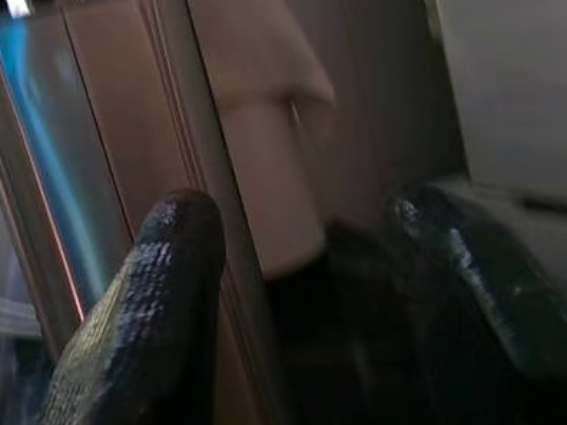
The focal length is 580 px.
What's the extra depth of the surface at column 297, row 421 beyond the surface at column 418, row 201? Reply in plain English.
That's about 0.23 metres.
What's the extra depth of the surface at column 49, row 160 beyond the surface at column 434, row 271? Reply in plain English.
That's about 0.17 metres.
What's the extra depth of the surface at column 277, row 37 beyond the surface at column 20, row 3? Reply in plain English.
That's about 0.16 metres.
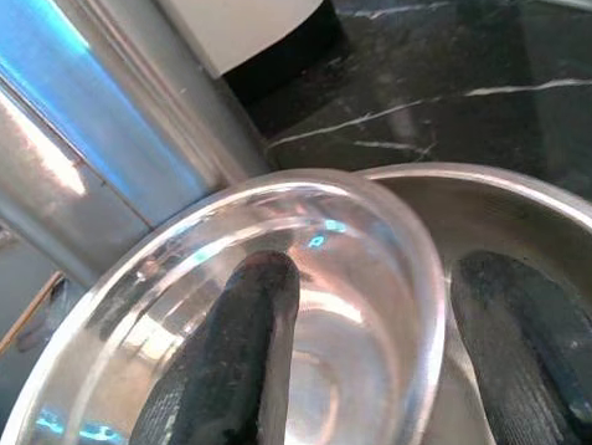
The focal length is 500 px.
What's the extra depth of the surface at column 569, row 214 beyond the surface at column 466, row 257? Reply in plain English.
That's about 0.04 metres.
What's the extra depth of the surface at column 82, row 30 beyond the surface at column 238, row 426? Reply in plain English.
That's about 0.12 metres.
